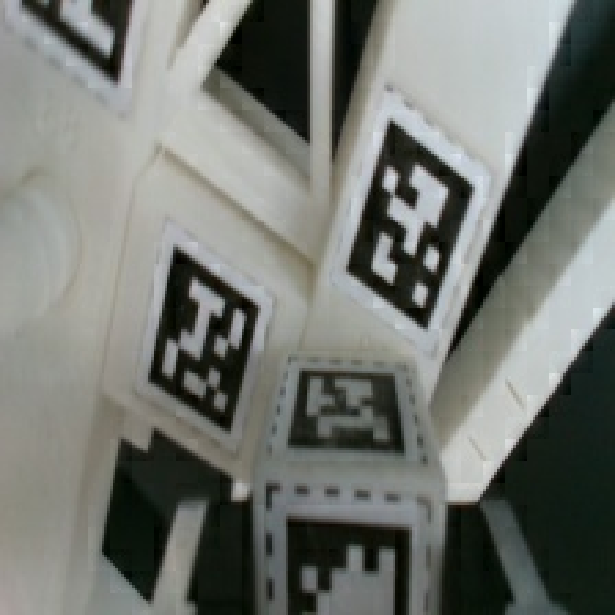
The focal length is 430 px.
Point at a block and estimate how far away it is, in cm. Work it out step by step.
Position in the image: (350, 492)
Opposite edges: (256, 484), (443, 484)
Span in the image = 443 − 256 = 187 px
Actual span ≈ 2.8 cm
Depth = focal length × actual span / span in the image = 430 × 2.8 / 187 = 6.4 cm
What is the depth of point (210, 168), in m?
0.098
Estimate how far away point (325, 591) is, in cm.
6.9
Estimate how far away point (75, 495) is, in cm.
10.7
